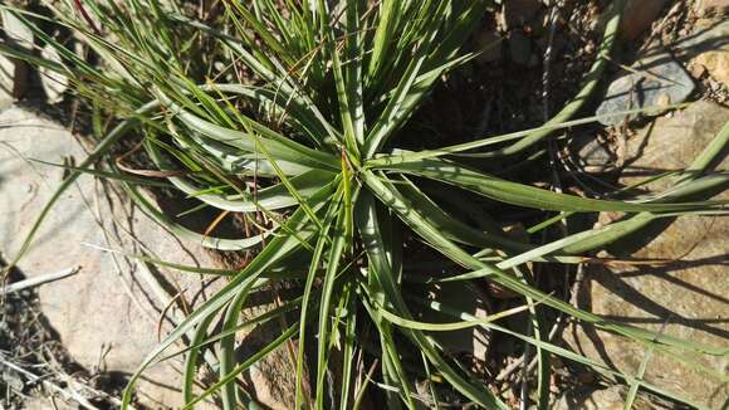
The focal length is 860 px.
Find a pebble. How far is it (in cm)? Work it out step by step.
Position in the image: (646, 88)
Edges: (596, 112), (685, 71)
Size in the image = √((685 - 596)² + (112 - 71)²) = 98 px
Physical size ≈ 5.2 cm
Distance from the camera = focal length × physical size / size in the image = 860 × 5.2 / 98 = 45.6 cm
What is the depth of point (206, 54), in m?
0.498
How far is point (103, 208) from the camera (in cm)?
48.2
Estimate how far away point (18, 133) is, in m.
0.500
